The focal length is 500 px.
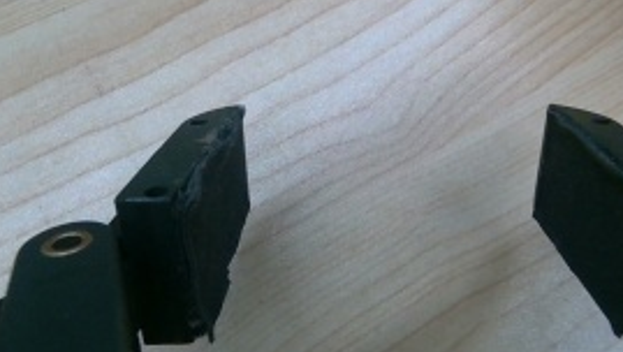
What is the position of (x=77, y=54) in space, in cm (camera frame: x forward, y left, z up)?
(13.3, 5.9, 3.1)

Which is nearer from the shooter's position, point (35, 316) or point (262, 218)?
point (35, 316)

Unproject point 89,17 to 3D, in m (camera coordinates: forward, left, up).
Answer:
(0.138, 0.059, 0.042)

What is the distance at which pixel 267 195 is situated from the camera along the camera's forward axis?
0.381 ft

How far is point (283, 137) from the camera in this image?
0.399 ft

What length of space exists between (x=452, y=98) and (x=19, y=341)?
0.102 metres

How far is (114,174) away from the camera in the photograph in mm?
120

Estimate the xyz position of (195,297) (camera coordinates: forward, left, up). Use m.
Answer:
(0.074, 0.016, -0.017)

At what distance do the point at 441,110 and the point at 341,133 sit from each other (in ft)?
0.084

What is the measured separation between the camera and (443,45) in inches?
5.11

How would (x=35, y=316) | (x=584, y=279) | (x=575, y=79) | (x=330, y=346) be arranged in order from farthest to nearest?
(x=575, y=79)
(x=330, y=346)
(x=584, y=279)
(x=35, y=316)

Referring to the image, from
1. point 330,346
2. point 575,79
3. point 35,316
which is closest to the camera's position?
point 35,316

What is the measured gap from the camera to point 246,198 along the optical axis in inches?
3.91

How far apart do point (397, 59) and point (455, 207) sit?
0.139 feet

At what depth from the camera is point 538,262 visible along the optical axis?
0.107m

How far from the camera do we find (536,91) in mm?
124

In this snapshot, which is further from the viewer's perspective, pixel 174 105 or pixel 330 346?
pixel 174 105

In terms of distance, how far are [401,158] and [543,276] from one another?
0.041m

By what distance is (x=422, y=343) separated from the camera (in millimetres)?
102

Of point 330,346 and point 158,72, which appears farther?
point 158,72

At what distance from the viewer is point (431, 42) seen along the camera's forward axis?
0.131 meters

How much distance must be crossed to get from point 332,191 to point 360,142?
1.4cm
